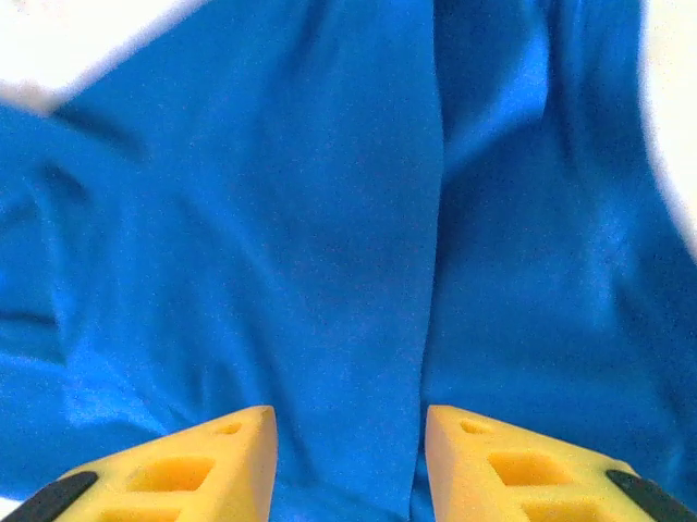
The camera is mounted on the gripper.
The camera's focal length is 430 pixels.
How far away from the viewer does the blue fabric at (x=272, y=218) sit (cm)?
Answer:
about 18.0 centimetres
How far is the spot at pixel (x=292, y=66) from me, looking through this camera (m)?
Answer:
about 0.174 metres
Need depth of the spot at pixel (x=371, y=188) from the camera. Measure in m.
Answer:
about 0.162 metres
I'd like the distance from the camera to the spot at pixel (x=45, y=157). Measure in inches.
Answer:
about 9.1 inches
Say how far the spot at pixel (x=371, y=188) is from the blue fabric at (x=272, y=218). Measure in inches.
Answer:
about 1.8 inches
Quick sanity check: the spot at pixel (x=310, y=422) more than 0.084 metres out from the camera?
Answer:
yep
